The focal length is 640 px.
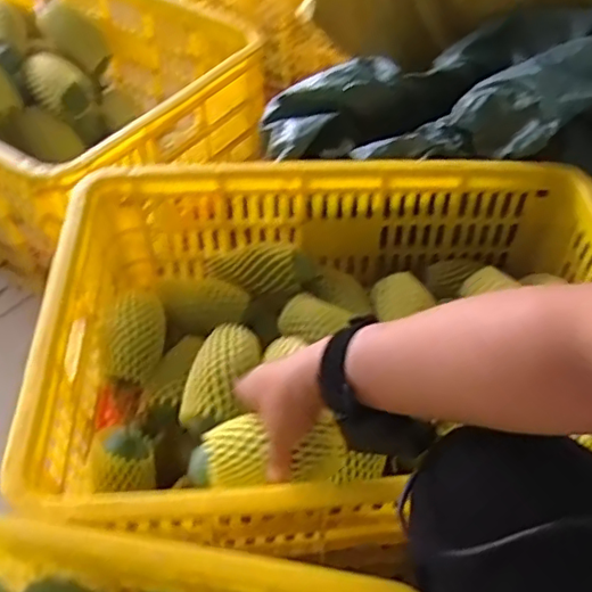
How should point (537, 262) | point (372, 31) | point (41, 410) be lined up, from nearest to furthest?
point (41, 410) < point (537, 262) < point (372, 31)

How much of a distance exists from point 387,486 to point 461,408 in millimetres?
153

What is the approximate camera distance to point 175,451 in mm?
727

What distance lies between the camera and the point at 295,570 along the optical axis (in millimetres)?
462

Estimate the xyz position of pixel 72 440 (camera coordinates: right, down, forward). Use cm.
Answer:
(-21.9, 14.2, 64.8)

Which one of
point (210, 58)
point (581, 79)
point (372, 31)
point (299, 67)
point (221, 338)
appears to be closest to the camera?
point (221, 338)

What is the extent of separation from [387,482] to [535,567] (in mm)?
147

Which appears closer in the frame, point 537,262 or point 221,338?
point 221,338

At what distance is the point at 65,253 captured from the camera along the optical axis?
676mm

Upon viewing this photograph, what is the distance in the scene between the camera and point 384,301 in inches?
31.80

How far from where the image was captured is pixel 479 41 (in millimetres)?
925

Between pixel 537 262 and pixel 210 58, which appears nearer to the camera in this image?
pixel 537 262

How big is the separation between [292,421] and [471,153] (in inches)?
20.39

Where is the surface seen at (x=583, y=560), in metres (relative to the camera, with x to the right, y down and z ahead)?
(0.177, 0.164, 0.378)

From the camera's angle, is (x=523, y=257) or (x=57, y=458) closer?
(x=57, y=458)

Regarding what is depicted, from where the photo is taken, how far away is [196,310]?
79.2 cm

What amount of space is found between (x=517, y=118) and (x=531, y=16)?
0.593ft

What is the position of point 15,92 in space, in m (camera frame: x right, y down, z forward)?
(-0.467, -0.338, 1.143)

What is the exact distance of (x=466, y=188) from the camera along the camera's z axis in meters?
0.82

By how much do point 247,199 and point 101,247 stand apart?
0.598ft

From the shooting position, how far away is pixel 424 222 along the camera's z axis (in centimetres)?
85.4

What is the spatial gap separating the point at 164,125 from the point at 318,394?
565mm

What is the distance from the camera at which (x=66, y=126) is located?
1.14 meters
